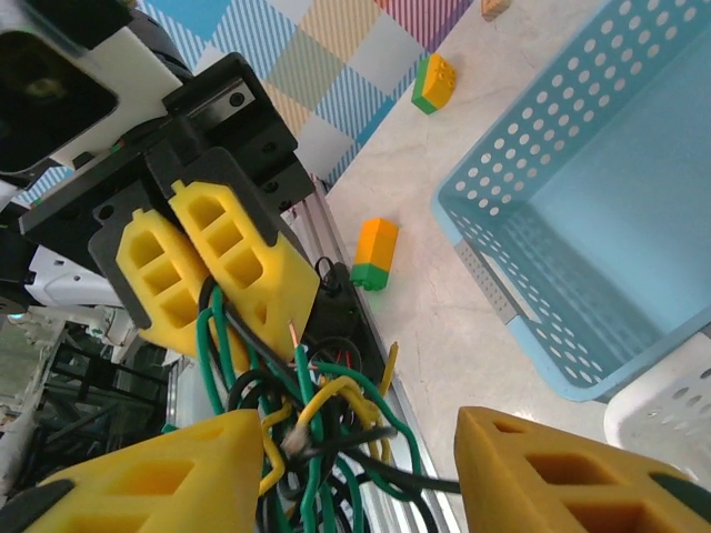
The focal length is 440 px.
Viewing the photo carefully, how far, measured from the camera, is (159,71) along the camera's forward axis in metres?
0.142

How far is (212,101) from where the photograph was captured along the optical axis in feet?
0.525

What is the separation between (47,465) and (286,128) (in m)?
2.967

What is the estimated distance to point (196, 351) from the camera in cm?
13.3

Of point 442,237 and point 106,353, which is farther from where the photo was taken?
point 106,353

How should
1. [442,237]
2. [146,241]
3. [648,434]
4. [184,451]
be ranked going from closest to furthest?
[184,451], [146,241], [648,434], [442,237]

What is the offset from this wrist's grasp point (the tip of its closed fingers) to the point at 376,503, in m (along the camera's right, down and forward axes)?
(0.023, 0.186, 0.314)

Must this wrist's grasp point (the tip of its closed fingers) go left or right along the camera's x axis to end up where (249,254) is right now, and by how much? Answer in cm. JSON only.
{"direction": "left", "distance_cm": 3.3}

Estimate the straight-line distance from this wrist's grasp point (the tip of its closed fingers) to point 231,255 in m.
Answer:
0.070

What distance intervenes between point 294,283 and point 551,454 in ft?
0.299

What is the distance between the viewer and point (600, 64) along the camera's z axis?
32.2 cm

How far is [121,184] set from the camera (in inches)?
6.04

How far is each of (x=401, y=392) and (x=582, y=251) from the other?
0.211m

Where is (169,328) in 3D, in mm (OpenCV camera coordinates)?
(-56, 19, 135)

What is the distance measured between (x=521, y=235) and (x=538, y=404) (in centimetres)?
14.2

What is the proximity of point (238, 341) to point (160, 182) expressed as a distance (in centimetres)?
6.1

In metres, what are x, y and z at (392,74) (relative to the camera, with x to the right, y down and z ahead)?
(0.065, -0.298, 0.670)

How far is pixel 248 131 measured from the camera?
174 mm

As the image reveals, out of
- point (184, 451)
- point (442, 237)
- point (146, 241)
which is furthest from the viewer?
point (442, 237)

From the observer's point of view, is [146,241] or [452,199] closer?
[146,241]

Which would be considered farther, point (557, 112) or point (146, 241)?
point (557, 112)

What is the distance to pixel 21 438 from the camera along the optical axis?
2182mm

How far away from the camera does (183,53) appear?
0.579 m

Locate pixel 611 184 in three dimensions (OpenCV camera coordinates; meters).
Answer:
(0.201, -0.064, 0.334)

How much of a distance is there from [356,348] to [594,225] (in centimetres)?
26.4

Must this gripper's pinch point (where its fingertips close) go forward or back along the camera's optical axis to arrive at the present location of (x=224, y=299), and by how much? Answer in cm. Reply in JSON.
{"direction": "forward", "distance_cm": 4.1}

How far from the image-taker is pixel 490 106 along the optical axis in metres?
0.477
